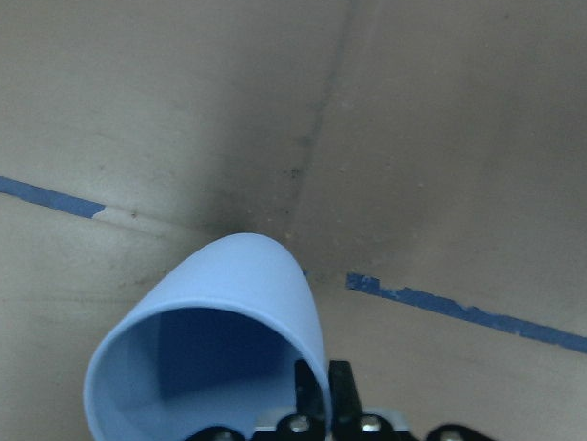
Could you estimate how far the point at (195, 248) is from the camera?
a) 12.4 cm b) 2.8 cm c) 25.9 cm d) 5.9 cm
c
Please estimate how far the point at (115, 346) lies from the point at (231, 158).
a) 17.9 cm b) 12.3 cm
b
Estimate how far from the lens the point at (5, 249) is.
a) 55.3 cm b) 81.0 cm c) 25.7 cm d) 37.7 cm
c
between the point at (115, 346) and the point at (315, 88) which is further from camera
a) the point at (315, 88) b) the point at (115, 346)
a
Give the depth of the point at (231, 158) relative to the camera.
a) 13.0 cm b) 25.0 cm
b
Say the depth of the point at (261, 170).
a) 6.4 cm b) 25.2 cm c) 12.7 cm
b
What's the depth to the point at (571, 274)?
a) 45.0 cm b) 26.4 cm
b
